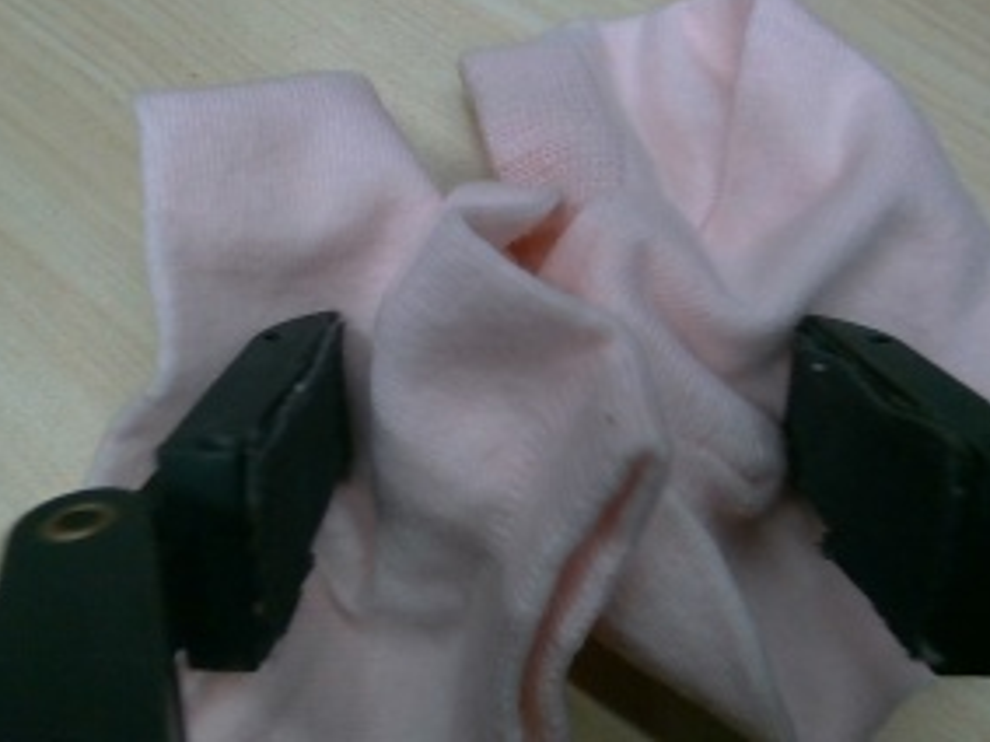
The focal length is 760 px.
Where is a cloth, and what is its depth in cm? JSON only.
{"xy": [725, 197], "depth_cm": 10.8}
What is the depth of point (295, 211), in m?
0.107
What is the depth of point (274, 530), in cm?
7.0
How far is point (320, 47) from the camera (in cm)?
13.7
